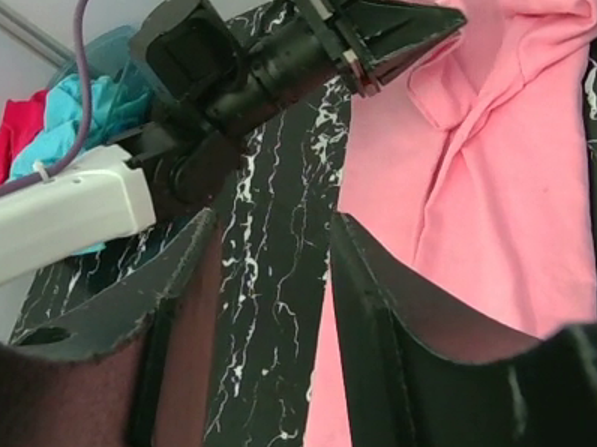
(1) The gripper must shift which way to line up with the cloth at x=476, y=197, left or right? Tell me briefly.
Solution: That's right.
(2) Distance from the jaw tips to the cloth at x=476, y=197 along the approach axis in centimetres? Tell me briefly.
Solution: About 18.2 centimetres, forward only.
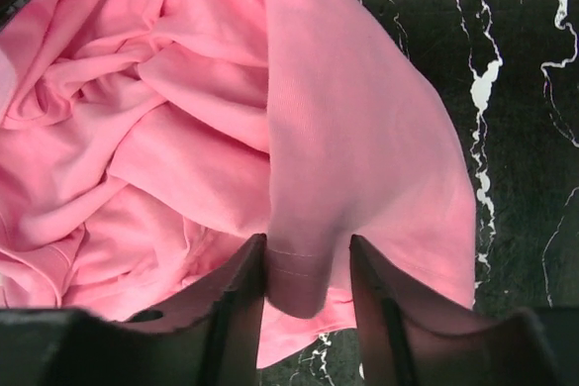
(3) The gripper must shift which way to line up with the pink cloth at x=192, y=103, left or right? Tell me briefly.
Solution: That's left.
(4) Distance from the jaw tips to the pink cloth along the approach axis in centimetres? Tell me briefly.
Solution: About 9.1 centimetres, forward only.
